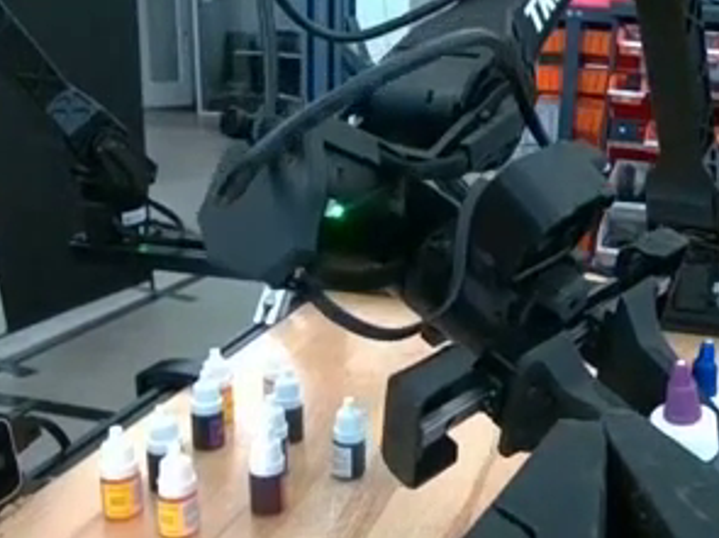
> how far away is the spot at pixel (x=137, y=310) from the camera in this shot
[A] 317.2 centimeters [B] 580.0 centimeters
A
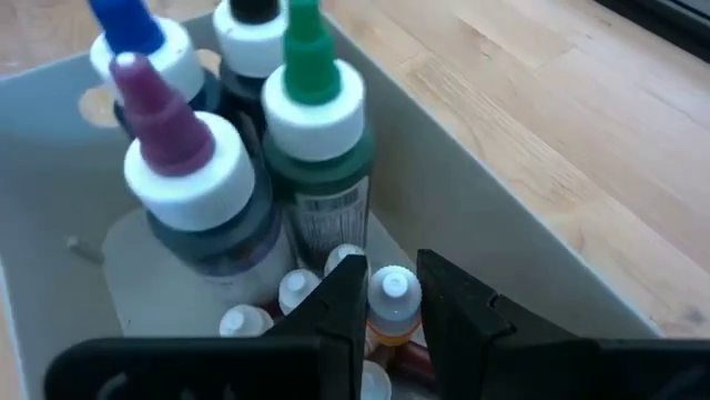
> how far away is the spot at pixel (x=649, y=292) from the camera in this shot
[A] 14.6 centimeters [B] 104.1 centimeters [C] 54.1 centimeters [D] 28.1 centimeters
A
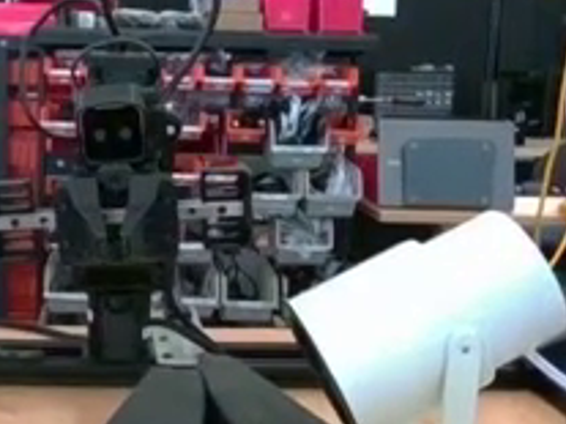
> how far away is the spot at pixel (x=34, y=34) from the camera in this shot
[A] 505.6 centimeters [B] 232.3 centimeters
B
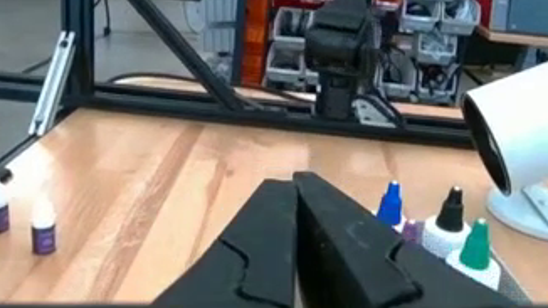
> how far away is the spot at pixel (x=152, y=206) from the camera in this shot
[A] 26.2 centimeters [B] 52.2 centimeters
B
